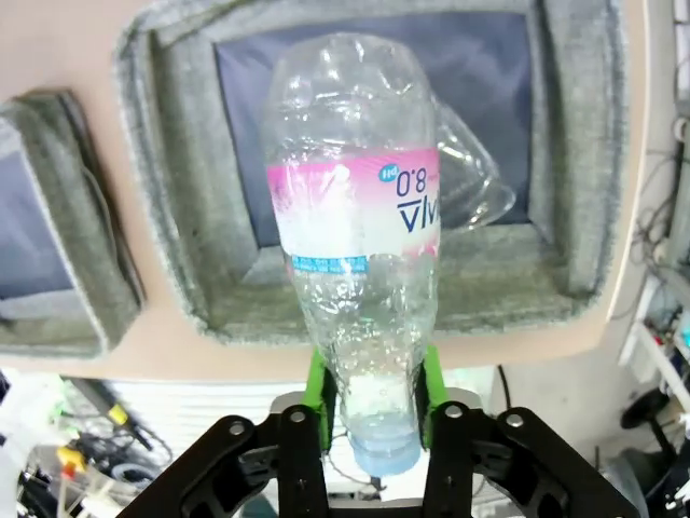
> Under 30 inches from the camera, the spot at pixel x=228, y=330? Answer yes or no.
yes
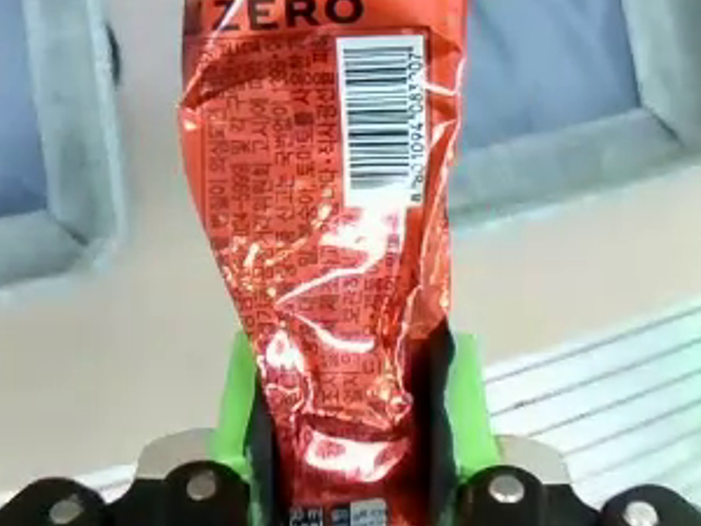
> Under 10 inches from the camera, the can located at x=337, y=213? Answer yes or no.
yes
